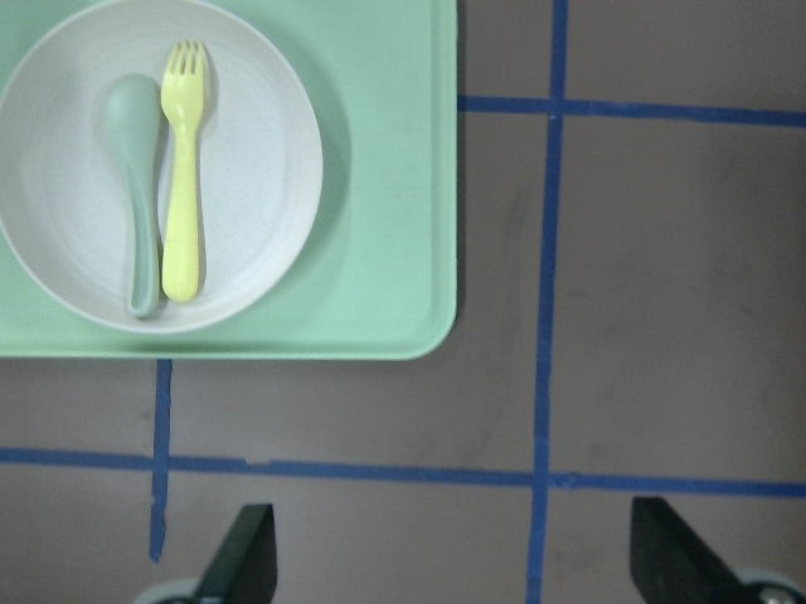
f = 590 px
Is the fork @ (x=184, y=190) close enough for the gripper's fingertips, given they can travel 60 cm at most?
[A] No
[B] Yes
[B] Yes
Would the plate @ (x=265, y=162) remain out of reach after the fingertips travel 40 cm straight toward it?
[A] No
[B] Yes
[A] No
